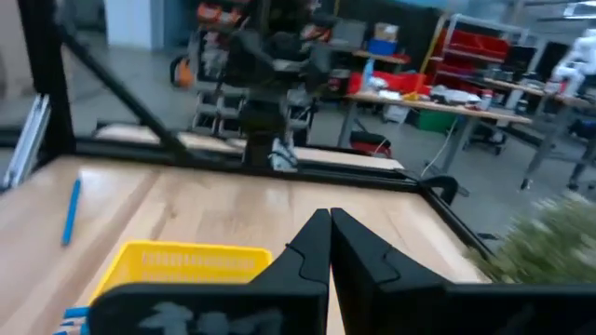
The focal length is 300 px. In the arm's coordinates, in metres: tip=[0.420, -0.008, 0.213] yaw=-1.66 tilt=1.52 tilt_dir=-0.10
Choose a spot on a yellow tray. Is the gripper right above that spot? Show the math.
Yellow tray: pixel (150, 261)
Going straight down, the gripper lands: below the picture
Error right in the picture ≈ -0.139 m
Error up in the picture ≈ 0.159 m
Picture right, in the arm's axes = (cos(yaw), sin(yaw)) = (cos(-1.66), sin(-1.66)) = (-0.089, -0.996)
Picture up, in the arm's axes = (-sin(yaw), cos(yaw)) = (0.996, -0.089)
Move = error right × picture right + error up × picture up = -0.139 × (-0.089, -0.996) + 0.159 × (0.996, -0.089) = (0.171, 0.124) m
Target = tip + move = (0.420, -0.008) + (0.171, 0.124) = (0.591, 0.116) m
Length of the move = √(0.171² + 0.124²) = 0.211 m
Lined up (within 0.02 m)? 0.211 ≥ 0.02, so no
